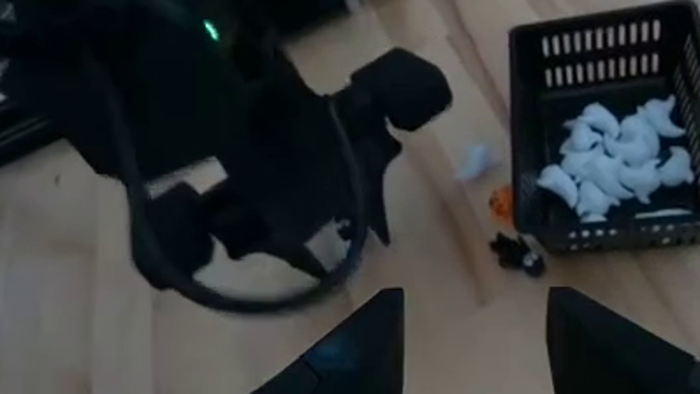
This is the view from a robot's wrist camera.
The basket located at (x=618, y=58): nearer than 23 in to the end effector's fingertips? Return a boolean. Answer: True
